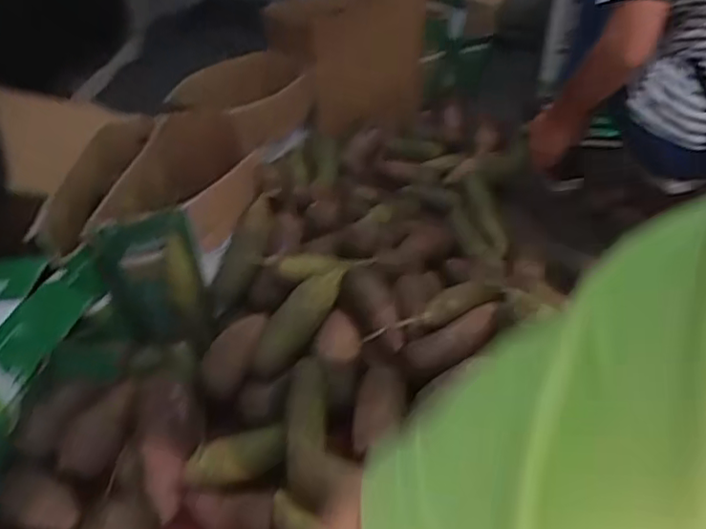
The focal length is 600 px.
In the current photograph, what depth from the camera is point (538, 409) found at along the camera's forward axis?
0.438 feet

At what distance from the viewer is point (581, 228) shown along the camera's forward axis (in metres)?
1.378

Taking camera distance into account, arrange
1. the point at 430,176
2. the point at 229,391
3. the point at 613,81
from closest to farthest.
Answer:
the point at 229,391 → the point at 613,81 → the point at 430,176

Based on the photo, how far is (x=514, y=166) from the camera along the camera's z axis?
131.1 centimetres

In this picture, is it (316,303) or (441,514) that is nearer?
(441,514)

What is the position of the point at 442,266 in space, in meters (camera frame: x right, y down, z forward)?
(0.168, 0.004, 1.117)

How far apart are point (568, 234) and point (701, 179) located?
1.220ft

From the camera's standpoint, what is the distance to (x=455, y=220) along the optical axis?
47.79 inches

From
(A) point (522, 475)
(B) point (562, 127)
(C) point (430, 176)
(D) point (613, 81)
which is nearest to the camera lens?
(A) point (522, 475)

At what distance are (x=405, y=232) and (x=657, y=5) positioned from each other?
0.546 m

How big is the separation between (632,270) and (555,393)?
0.040 metres

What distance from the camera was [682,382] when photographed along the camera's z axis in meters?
0.124

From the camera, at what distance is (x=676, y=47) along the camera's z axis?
96.5 cm

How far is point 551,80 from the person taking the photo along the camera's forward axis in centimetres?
157.0

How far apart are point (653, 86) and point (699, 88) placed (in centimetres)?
7.6

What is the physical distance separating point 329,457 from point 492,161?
835 millimetres

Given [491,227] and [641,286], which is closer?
[641,286]

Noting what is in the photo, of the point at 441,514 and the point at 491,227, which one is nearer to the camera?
the point at 441,514

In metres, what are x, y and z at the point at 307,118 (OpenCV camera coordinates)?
(-0.119, -0.378, 1.554)

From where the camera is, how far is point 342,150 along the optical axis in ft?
4.514

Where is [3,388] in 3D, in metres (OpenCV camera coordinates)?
(-0.401, 0.142, 0.696)

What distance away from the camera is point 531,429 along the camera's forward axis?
0.133 metres
